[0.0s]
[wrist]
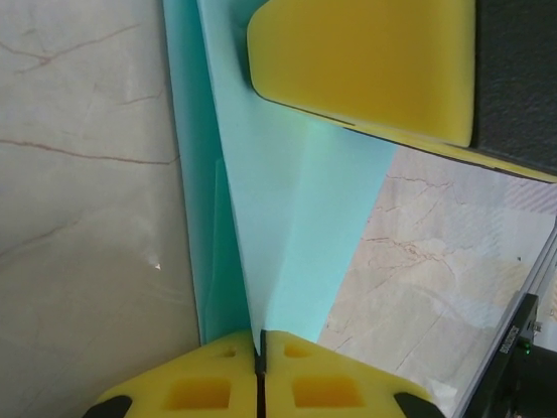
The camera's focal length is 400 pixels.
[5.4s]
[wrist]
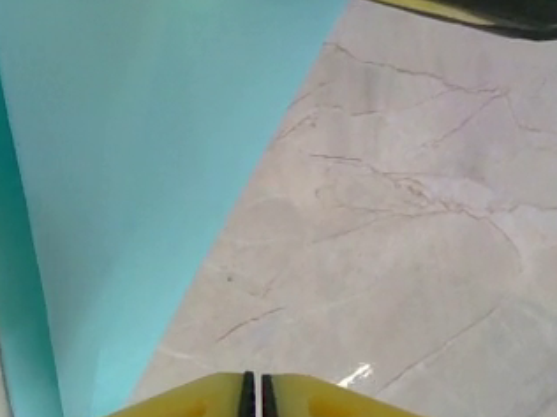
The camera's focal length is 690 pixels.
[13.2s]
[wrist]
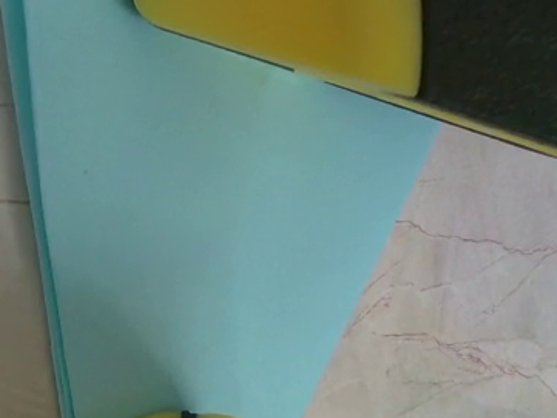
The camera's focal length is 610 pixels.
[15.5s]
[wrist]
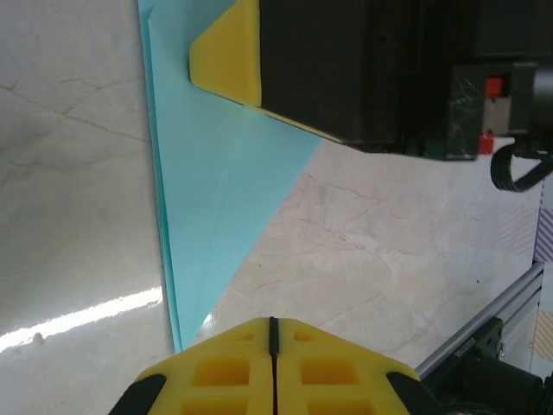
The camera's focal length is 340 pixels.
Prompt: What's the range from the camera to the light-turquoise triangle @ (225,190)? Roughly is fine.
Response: roughly 15 centimeters

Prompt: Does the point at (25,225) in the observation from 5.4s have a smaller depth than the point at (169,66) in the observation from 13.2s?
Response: no

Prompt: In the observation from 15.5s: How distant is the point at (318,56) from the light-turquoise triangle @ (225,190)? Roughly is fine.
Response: roughly 7 centimeters

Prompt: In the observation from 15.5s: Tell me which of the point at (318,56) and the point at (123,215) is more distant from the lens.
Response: the point at (123,215)

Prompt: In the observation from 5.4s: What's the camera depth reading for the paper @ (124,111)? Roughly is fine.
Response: roughly 12 centimeters

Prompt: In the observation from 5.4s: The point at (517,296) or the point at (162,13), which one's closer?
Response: the point at (162,13)

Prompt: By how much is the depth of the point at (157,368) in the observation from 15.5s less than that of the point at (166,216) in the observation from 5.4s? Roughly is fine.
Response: 6 centimeters

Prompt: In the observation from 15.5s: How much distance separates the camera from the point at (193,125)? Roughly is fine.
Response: roughly 14 centimeters

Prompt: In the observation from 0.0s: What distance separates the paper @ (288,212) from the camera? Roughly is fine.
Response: roughly 10 centimeters

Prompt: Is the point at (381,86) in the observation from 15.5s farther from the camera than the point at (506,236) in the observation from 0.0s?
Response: no

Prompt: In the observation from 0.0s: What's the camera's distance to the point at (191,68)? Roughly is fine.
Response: roughly 7 centimeters

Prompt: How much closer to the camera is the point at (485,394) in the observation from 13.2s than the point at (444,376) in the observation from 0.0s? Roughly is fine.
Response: 7 centimeters

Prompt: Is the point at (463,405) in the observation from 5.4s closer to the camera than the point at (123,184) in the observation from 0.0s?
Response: no

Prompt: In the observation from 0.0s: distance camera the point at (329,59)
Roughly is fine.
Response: roughly 6 centimeters

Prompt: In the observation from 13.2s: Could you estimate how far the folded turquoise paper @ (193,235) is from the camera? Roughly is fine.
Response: roughly 9 centimeters

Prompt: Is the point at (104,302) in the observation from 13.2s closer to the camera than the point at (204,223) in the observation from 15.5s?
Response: yes

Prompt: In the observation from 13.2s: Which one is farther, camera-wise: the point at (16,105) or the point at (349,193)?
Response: the point at (349,193)

